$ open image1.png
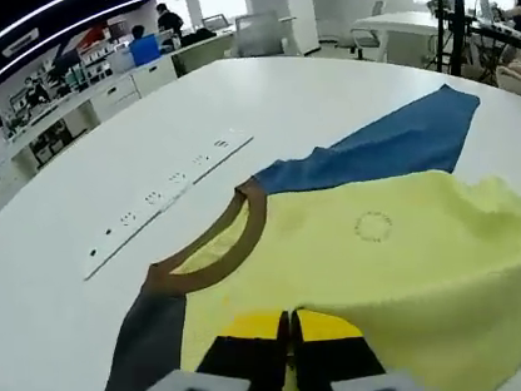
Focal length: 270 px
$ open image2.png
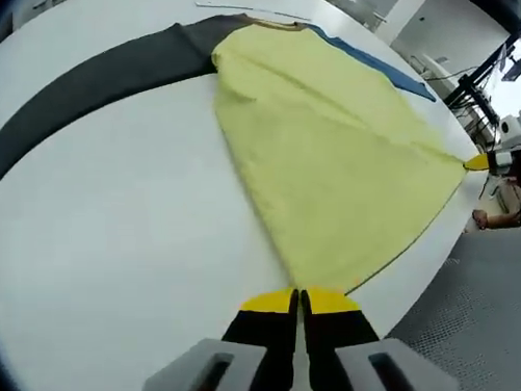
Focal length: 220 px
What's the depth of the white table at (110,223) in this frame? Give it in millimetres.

116

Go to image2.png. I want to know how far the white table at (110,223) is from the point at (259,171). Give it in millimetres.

112

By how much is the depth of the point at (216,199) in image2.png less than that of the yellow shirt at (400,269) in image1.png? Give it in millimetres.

27

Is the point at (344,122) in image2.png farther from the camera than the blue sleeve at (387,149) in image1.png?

no

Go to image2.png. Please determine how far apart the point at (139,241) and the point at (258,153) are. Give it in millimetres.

107

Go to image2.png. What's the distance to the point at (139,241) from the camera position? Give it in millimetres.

118

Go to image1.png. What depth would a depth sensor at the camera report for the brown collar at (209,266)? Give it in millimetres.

214

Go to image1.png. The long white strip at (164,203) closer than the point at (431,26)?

yes

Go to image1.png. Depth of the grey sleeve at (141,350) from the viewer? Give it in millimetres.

166

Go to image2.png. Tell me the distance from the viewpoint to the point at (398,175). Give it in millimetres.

205

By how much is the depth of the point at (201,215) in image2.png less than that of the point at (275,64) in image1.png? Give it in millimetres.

559

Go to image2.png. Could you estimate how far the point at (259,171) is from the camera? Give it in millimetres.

160

